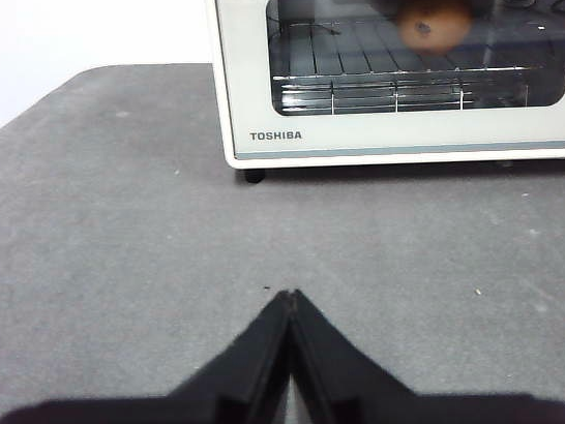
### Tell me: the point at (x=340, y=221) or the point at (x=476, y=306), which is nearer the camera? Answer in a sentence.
The point at (x=476, y=306) is the nearer one.

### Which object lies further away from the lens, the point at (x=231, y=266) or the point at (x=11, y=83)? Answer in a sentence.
The point at (x=11, y=83) is further away.

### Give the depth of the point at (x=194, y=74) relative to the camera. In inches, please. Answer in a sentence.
The camera is 27.4 inches from the point at (x=194, y=74).

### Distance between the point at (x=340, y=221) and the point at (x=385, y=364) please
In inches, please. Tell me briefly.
Close to 5.3 inches.

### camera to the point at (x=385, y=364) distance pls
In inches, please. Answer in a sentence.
The point at (x=385, y=364) sits about 9.9 inches away.

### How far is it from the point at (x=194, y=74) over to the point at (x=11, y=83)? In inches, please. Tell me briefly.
Estimated: 13.5 inches.

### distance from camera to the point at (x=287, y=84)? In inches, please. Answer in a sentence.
The point at (x=287, y=84) sits about 14.1 inches away.

